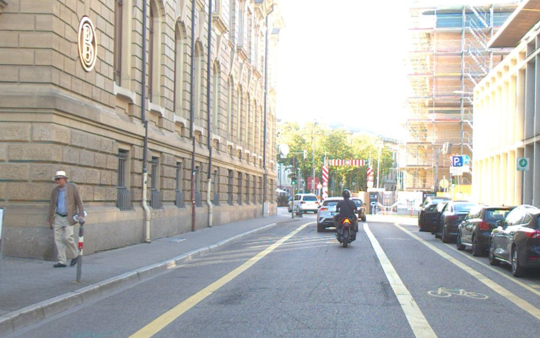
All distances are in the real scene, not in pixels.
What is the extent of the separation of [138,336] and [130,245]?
481 inches

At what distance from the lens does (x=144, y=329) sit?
8591 mm

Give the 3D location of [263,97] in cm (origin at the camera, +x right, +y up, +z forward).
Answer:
(-50, 480, 5291)

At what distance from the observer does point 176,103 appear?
28867 mm

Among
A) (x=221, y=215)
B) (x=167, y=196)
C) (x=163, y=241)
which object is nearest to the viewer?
(x=163, y=241)

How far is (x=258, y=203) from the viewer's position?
51.1m

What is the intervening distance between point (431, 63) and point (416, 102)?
13.0ft

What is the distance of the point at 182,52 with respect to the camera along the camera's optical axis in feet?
95.0

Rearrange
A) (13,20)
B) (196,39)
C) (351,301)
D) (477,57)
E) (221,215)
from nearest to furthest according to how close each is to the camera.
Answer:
(351,301) → (13,20) → (196,39) → (221,215) → (477,57)

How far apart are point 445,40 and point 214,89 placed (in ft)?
131

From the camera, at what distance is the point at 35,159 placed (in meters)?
15.7

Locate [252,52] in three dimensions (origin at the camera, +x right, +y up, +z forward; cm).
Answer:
(-109, 711, 4839)

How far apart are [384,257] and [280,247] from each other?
4161 mm

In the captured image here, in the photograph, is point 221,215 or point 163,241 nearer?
point 163,241

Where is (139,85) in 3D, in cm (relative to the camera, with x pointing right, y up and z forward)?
(-386, 235, 2229)

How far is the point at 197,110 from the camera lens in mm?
32340

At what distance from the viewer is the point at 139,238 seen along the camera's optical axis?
71.6ft

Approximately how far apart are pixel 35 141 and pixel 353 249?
9.72 m

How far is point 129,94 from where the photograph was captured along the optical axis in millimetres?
20974

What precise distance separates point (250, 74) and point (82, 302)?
118ft

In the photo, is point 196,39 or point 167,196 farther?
point 196,39

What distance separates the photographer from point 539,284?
14.0 metres

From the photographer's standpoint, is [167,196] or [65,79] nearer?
[65,79]
